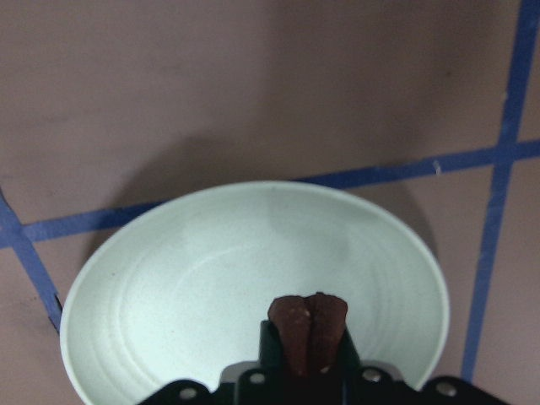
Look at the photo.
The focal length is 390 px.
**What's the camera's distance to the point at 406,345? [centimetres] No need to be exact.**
23 cm.

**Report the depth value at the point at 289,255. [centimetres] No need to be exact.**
20 cm.

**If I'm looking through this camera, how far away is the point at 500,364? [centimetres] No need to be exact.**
27 cm.

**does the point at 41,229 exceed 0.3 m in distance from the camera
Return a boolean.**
False

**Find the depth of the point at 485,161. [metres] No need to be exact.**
0.19 m.

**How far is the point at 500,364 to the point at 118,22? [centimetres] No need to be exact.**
31 cm.

